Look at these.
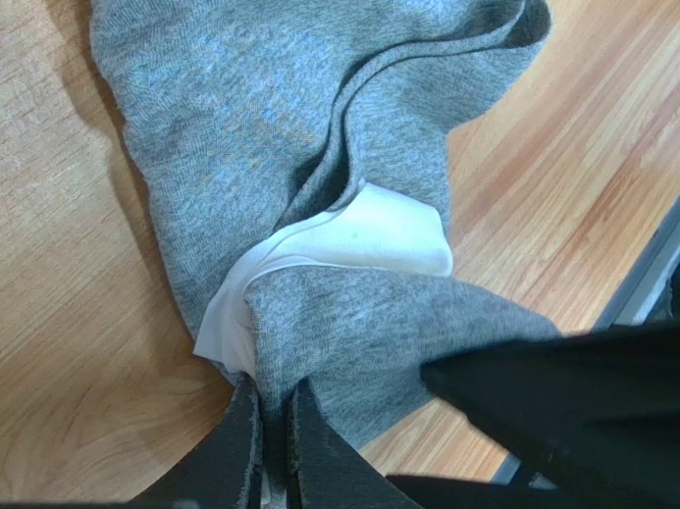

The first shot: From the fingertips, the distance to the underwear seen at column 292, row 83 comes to 2.7 in.
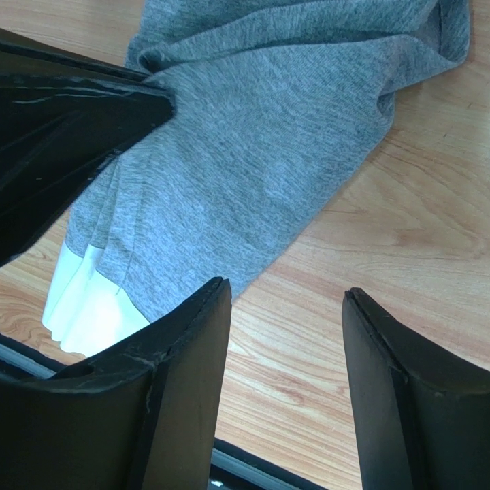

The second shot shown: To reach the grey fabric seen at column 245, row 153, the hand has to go left.
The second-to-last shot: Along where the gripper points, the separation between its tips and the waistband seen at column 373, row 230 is 1.1 in.
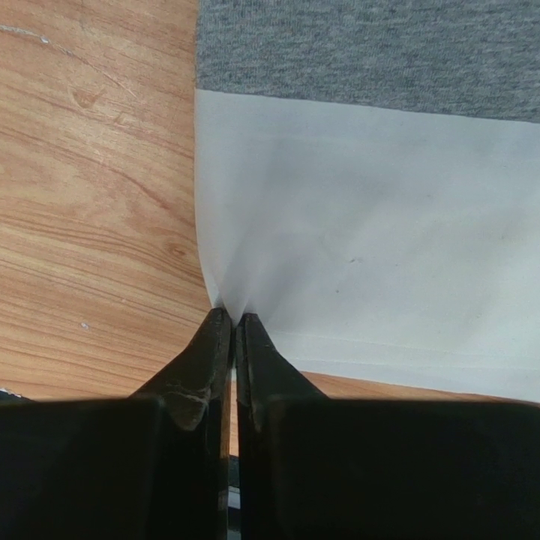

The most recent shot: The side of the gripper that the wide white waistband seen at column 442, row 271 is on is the right.
